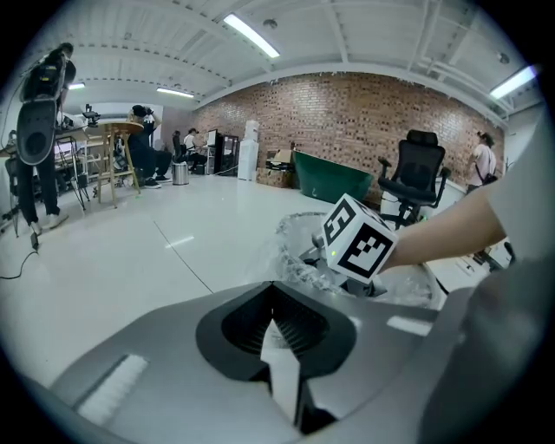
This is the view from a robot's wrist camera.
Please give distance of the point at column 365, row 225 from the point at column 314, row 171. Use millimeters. Around 1806 millimeters.
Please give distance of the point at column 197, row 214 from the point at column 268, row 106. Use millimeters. Around 2993 millimeters.
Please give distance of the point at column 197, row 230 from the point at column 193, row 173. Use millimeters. Around 3353 millimeters.
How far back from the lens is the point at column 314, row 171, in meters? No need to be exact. Maybe 1.72 meters.
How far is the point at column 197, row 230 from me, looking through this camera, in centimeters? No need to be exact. 64 centimeters.
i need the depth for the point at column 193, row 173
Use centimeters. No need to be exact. Depth: 314 centimeters.
